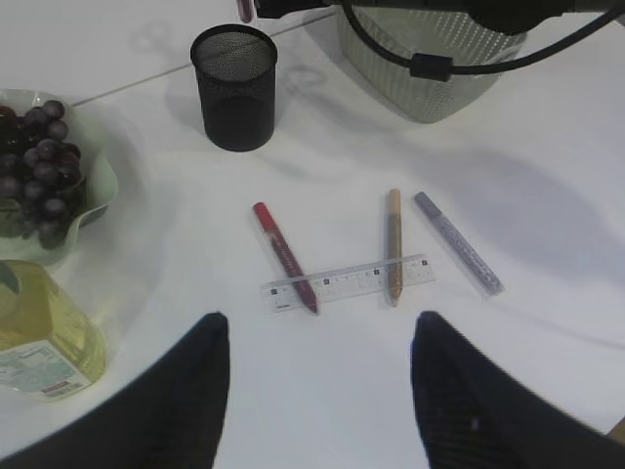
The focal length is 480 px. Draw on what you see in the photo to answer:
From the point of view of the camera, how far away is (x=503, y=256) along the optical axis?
49.6cm

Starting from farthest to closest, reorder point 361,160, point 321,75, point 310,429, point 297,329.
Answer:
point 321,75, point 361,160, point 297,329, point 310,429

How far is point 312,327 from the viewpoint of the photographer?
0.438 m

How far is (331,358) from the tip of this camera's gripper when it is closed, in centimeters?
31.9

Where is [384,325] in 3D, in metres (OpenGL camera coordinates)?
(0.066, -0.099, -0.446)

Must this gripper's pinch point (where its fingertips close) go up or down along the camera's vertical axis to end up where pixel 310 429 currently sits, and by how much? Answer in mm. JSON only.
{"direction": "down", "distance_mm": 140}

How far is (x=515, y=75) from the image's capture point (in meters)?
0.642

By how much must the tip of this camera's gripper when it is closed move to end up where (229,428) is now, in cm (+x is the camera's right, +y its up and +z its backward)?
(-7.0, -13.7, -26.9)

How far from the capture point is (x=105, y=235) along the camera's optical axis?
0.468 meters

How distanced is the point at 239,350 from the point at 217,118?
235 mm

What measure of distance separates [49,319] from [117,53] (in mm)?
407

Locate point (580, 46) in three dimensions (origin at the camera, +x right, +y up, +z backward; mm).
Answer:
(379, 244, -686)

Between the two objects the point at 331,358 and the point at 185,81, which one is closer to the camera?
the point at 331,358

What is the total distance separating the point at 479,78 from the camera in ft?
1.704

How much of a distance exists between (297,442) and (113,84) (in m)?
0.443

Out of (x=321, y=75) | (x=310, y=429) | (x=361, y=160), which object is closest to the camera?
(x=310, y=429)

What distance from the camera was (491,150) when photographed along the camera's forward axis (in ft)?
1.869

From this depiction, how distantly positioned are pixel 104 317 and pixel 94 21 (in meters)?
0.402

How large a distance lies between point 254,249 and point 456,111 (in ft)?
1.016

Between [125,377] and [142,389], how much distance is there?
1.181ft

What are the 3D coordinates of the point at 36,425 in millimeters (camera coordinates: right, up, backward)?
(-216, -162, -379)

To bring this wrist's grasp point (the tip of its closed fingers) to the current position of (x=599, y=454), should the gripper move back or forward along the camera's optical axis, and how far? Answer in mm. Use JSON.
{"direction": "back", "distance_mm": 57}

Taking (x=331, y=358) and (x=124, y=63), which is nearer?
(x=331, y=358)

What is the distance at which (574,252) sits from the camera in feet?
1.658

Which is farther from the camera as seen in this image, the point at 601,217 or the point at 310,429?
the point at 601,217

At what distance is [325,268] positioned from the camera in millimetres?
471

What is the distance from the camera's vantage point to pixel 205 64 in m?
0.485
